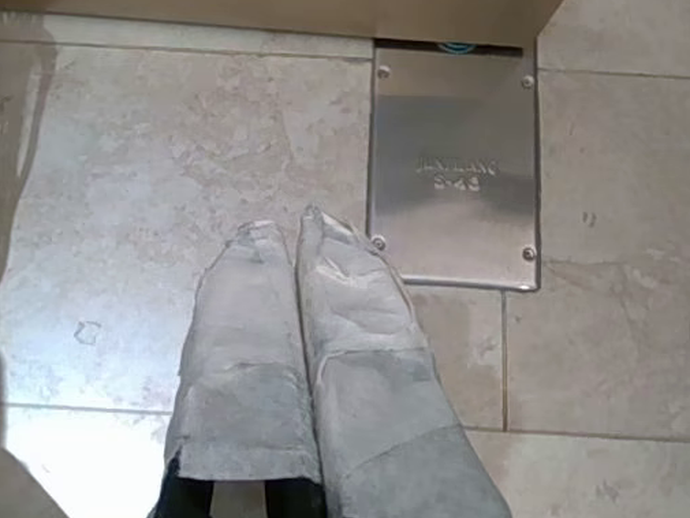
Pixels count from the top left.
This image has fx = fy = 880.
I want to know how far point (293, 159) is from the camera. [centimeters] That's 80.9 centimeters.
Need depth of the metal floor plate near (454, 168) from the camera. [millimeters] Estimated at 827 millimeters.
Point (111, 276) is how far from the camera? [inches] That's 30.0 inches.
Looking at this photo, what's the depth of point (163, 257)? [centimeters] Point (163, 257) sits about 77.1 centimeters away.
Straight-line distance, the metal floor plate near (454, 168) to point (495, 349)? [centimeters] My estimate is 16.7 centimeters.
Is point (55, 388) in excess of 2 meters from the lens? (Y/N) N
